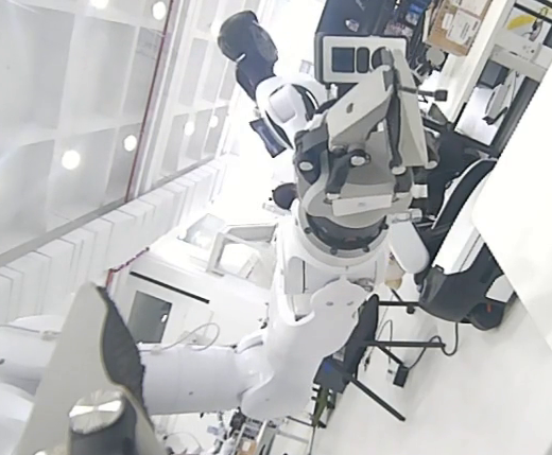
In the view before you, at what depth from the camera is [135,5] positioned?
510.2 centimetres

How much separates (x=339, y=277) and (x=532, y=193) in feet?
0.81

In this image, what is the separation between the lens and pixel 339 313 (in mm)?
459

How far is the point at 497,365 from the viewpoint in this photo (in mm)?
1801

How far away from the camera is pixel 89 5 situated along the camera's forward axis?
15.218 feet

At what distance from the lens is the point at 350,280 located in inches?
16.29

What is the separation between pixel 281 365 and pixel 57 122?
473.0 cm

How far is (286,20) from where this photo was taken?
16.569 ft

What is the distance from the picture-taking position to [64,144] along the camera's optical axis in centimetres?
496.7

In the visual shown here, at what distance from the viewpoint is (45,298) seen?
4883 millimetres

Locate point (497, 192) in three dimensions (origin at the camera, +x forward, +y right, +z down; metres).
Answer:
(0.572, 0.290, -0.046)

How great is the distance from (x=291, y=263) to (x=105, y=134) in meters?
5.27

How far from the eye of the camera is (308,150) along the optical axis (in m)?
0.27

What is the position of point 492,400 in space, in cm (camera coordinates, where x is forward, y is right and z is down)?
(175.3, 88.5, 71.4)

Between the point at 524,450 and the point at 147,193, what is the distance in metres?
5.12

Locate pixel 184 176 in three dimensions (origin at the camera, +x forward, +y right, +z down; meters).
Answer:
(6.076, -0.978, -0.581)

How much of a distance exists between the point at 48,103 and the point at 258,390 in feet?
15.10
